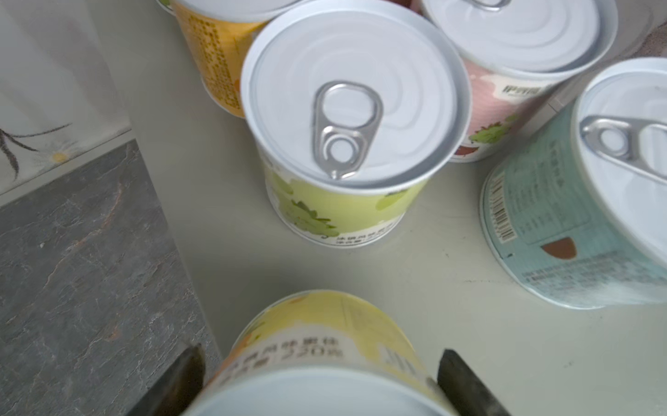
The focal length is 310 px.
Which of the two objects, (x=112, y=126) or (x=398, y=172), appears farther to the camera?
(x=112, y=126)

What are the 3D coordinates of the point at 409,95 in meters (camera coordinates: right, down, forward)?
(0.025, -0.035, 0.101)

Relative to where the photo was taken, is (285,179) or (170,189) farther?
(170,189)

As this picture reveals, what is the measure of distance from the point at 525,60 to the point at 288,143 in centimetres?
8.9

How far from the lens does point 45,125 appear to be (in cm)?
46.2

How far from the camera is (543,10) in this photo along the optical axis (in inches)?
4.65

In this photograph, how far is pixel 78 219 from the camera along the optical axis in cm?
47.9

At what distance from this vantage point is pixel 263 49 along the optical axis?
10.0 centimetres

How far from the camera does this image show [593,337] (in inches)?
5.55

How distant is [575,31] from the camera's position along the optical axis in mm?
116

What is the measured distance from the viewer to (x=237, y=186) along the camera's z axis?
15.0cm

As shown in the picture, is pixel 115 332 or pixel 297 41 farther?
pixel 115 332

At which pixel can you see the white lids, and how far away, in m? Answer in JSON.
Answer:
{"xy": [392, 72], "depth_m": 0.103}

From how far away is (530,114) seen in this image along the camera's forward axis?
5.21 inches

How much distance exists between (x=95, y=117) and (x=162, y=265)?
0.274 meters

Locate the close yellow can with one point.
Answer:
[316,335]

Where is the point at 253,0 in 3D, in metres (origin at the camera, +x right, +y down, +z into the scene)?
(-0.030, -0.072, 0.109)

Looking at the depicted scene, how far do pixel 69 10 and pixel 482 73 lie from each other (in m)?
0.513

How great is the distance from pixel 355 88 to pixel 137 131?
0.404 feet
